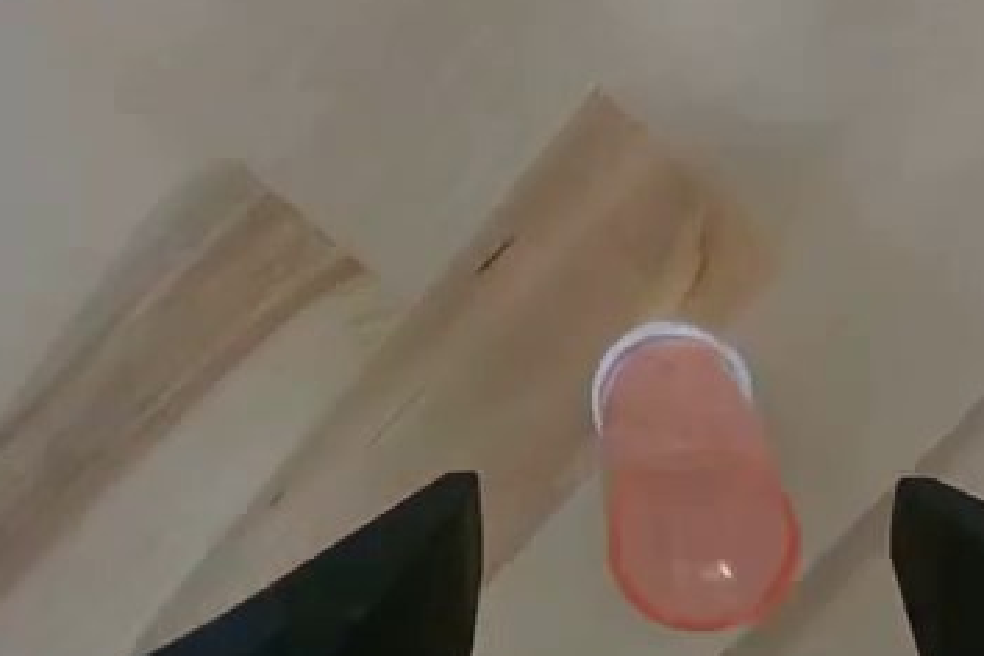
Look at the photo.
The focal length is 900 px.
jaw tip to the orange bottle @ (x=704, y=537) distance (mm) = 9
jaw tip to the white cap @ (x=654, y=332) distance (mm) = 53
